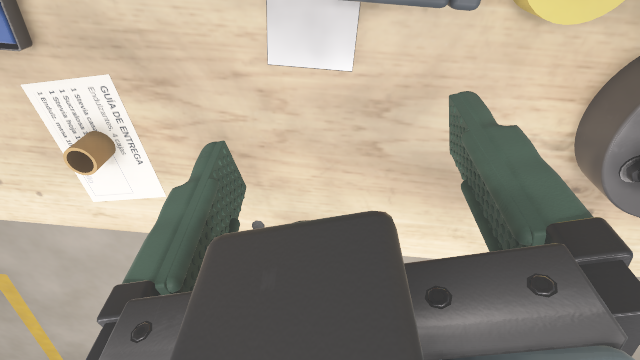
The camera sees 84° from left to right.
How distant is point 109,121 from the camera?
350 mm

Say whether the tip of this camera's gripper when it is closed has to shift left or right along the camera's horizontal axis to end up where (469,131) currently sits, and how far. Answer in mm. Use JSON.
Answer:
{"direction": "right", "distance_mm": 42}

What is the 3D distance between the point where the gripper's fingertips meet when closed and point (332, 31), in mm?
112

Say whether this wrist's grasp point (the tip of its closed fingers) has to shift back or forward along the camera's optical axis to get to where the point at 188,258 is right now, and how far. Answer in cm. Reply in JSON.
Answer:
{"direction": "back", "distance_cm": 5.0}

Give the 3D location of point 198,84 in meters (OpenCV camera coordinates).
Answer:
(-0.110, -0.087, 0.323)

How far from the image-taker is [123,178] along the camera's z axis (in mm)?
390

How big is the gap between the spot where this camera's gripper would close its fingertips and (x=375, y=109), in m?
0.18

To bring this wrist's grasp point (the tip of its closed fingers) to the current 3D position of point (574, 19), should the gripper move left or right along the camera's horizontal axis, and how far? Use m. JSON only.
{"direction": "right", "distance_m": 0.167}

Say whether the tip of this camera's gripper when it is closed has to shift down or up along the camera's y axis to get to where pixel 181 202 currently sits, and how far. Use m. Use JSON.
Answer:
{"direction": "down", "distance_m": 0.023}

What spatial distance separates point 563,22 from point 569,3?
12 mm

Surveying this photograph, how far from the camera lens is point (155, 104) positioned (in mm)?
337

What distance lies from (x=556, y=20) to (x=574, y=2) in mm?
14

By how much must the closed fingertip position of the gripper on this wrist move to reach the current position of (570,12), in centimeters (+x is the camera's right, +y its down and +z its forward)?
(16.3, -9.9, 8.5)

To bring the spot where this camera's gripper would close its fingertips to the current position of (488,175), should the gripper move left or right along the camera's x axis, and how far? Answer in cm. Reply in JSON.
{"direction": "right", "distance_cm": 4.1}

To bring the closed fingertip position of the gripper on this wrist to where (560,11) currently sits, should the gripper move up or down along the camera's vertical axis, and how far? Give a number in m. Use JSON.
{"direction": "up", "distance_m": 0.099}

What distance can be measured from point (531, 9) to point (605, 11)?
0.155ft

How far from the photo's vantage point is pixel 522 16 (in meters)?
0.28

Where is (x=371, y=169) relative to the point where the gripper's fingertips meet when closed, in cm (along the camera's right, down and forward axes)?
(4.5, 0.5, 20.8)

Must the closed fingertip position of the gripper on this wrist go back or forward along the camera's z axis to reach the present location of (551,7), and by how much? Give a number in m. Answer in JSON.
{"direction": "forward", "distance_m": 0.084}

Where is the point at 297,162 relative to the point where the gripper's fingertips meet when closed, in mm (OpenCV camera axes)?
(-31, -3, 208)
